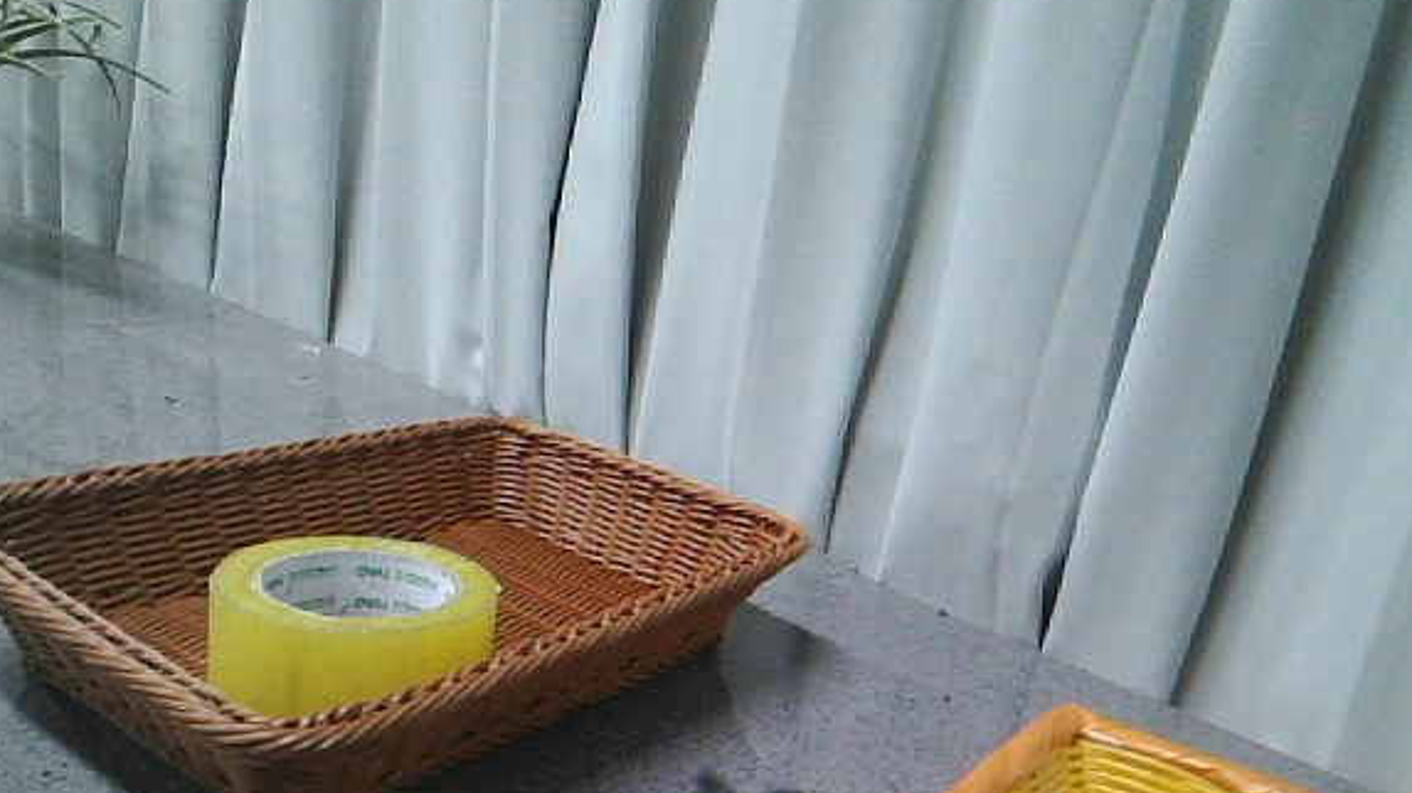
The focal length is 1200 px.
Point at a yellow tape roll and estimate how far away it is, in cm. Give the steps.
Pixel: (324, 621)
Edges: (210, 632), (493, 614)
Apparent size = √((493 - 210)² + (632 - 614)²) = 284 px
Actual size ≈ 10.3 cm
Depth = focal length · actual size / apparent size = 1200 · 10.3 / 284 = 43.5 cm
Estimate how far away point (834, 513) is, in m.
0.799
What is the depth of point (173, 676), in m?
0.396
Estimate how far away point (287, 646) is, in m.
0.438
